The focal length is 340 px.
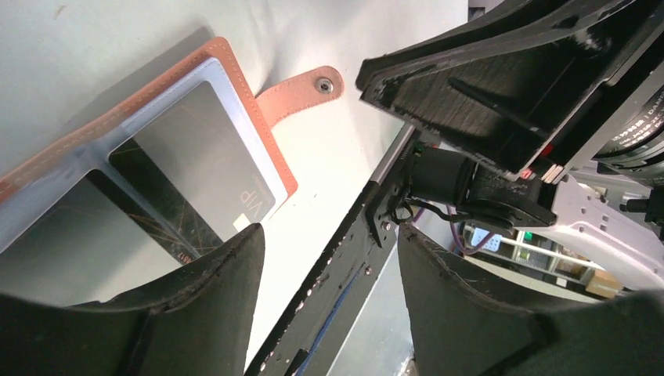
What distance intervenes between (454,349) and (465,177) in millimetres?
301

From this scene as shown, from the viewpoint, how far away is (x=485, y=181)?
33.1cm

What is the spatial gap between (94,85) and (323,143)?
15.7cm

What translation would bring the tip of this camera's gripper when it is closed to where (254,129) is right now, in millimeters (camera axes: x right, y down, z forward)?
(-41, -50, 31)

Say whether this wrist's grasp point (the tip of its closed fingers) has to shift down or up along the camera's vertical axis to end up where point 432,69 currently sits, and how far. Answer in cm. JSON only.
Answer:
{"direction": "up", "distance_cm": 6.8}

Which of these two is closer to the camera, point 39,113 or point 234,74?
point 39,113

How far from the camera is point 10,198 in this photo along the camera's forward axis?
0.356 feet

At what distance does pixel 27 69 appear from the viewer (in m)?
0.11

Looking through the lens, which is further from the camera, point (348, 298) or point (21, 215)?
point (348, 298)

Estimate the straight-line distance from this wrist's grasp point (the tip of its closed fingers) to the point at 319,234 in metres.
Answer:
0.14

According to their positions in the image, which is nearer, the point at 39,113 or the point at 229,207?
the point at 39,113

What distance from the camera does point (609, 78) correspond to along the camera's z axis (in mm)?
135

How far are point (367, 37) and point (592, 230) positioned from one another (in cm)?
29.0

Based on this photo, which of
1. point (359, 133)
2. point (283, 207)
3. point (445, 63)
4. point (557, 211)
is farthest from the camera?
point (557, 211)

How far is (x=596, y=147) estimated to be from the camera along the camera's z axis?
0.15 m

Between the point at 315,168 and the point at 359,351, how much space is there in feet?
0.94

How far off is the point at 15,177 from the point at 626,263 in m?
0.48

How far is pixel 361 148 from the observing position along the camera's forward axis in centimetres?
31.0

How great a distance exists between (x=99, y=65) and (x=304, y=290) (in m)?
0.22

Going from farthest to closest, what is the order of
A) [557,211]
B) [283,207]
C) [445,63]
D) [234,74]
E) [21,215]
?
[557,211]
[283,207]
[234,74]
[445,63]
[21,215]

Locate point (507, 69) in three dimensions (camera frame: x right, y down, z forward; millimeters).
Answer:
(75, -52, 144)

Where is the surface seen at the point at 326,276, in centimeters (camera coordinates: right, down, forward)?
(-0.6, 8.1, 31.1)

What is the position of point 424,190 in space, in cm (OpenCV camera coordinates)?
(10.3, 0.1, 38.0)

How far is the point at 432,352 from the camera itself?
9.7 cm

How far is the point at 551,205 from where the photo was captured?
0.32 metres

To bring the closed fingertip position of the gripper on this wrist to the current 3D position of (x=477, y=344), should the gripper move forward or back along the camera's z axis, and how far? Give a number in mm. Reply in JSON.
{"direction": "back", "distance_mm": 83}

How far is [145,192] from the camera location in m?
0.14
